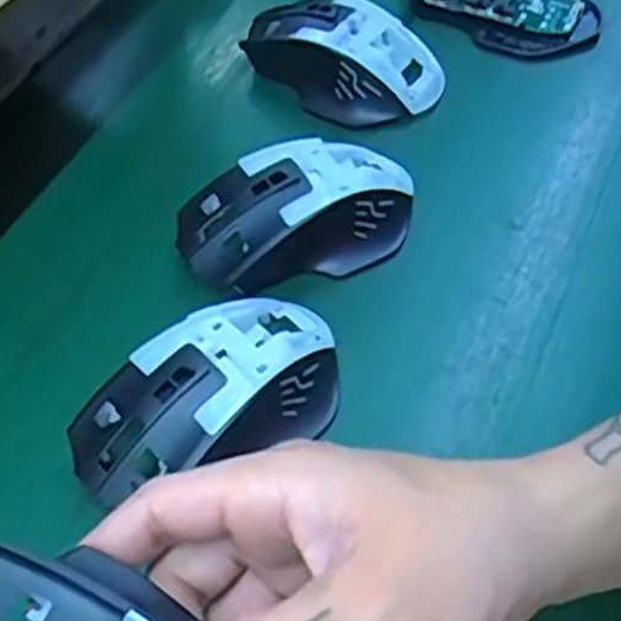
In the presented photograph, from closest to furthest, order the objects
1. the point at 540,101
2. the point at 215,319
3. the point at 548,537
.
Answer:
the point at 548,537
the point at 215,319
the point at 540,101

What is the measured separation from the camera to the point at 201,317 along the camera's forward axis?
0.350 meters

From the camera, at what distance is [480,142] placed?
441 millimetres

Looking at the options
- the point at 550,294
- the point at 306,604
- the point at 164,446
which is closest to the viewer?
the point at 306,604

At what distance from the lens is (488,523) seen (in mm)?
213

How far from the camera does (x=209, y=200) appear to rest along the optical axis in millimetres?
399

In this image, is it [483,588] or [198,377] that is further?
[198,377]

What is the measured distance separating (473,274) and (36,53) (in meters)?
0.299

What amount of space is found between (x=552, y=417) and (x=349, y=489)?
0.147 m

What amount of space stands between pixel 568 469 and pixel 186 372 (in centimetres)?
14.9

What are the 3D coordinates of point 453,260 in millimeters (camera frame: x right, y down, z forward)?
(67, -24, 396)

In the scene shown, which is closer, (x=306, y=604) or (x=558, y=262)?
(x=306, y=604)

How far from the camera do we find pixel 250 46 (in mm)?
469

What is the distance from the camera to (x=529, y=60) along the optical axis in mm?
479

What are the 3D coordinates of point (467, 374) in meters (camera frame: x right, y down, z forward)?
(0.066, 0.027, 0.356)

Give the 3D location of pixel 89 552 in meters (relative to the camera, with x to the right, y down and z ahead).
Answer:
(-0.061, 0.067, 0.234)

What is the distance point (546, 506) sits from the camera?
22.3 centimetres

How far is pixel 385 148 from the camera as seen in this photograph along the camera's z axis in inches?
17.04

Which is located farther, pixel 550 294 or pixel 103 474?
pixel 550 294

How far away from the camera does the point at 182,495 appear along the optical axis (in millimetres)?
234

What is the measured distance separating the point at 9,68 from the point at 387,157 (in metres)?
0.242

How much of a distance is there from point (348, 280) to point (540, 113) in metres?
0.156

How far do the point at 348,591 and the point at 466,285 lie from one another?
216 mm
